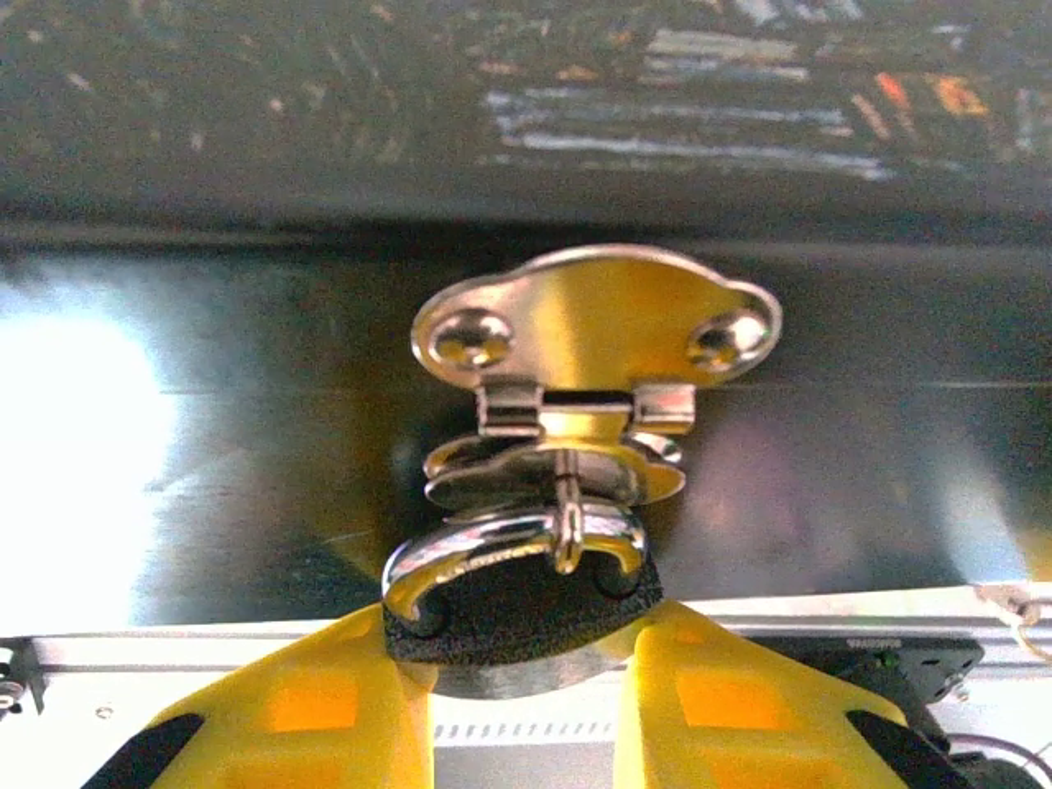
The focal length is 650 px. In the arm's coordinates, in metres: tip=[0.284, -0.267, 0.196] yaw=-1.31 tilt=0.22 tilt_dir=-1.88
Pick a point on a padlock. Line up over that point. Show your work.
Padlock: at (518, 613)
Spot straight below the gripper: (426, 236)
Gap right in the image ≈ -0.002 m
Gap up in the image ≈ 0.022 m, ignoring height (the point only appears below the landing spot because of the viewpoint)
Image right, in the arm's axes = (cos(yaw), sin(yaw)) = (cos(-1.31), sin(-1.31)) = (0.258, -0.966)
Image up, in the arm's axes = (-sin(yaw), cos(yaw)) = (0.966, 0.258)
Move = gap right × image right + gap up × image up = -0.002 × (0.258, -0.966) + 0.022 × (0.966, 0.258) = (0.021, 0.008) m
New position = tip + move = (0.284, -0.267) + (0.021, 0.008) = (0.305, -0.259) m
Distance to move = √(0.021² + 0.008²) = 0.022 m
Lined up before the move (within 0.02 m)? 0.022 ≥ 0.02, so no
